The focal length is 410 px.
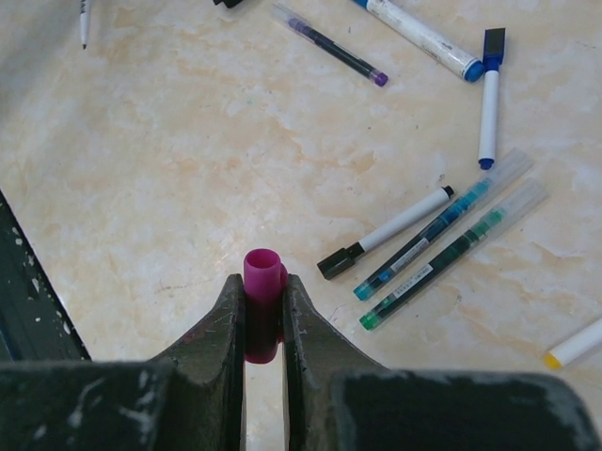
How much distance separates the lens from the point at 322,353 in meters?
0.080

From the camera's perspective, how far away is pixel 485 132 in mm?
280

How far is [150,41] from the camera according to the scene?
43.2cm

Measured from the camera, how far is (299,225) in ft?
1.031

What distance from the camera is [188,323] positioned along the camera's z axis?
32.2cm

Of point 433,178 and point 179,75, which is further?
point 179,75

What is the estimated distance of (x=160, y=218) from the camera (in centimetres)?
36.0

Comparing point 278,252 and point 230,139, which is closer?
point 278,252

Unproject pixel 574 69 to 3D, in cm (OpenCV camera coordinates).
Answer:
(18.3, -10.4, 28.0)

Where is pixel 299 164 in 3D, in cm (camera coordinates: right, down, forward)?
(-0.1, -4.9, 32.9)

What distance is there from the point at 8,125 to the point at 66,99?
9.4cm

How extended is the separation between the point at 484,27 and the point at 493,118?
81mm

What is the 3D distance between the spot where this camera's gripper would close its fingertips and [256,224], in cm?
18.1

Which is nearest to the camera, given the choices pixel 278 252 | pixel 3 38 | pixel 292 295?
pixel 292 295

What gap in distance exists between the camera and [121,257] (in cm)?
36.3

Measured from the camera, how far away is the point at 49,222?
0.407 m

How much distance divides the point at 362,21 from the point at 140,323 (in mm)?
318

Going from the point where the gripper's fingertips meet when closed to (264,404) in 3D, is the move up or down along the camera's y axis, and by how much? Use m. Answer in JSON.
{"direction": "down", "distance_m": 0.105}

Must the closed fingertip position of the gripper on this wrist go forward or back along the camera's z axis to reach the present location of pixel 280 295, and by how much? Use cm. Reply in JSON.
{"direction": "back", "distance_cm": 2.3}

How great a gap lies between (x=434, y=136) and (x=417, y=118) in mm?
20

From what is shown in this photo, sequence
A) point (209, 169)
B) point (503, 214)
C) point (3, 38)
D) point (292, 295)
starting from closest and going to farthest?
point (292, 295), point (503, 214), point (209, 169), point (3, 38)

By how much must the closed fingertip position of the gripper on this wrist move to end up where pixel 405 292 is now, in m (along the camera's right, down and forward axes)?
(0.080, 0.022, 0.119)

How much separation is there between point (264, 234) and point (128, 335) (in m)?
0.147

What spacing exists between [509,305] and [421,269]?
0.180 feet

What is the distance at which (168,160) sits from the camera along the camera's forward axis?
14.81 inches

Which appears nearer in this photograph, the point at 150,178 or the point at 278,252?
the point at 278,252

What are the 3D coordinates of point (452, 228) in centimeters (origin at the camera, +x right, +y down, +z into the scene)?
(10.1, 0.2, 27.7)
